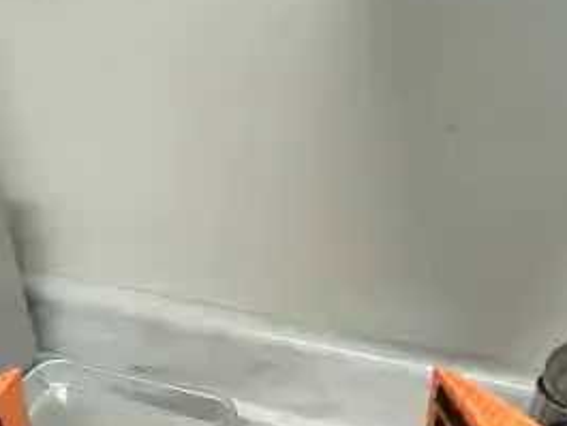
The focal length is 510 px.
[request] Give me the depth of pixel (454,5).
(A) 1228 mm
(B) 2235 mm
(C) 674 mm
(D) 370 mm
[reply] (D) 370 mm
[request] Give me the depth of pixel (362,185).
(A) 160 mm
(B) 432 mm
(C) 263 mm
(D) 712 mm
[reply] (B) 432 mm
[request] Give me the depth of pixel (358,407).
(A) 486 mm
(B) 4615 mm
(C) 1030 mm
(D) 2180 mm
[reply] (A) 486 mm
